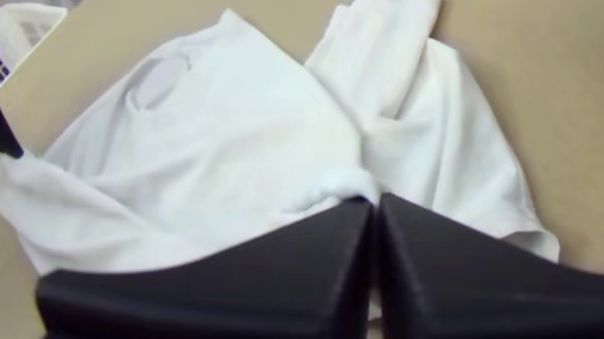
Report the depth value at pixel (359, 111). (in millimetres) Looks like 426 millimetres.
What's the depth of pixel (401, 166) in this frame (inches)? It's 14.8 inches away.
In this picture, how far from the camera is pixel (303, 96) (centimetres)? I'd say 46.3 centimetres.
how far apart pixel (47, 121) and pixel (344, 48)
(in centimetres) That's roughly 42.4 centimetres.
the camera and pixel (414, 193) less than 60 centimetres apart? yes
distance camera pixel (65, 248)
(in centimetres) The camera is 40.5 centimetres from pixel (65, 248).
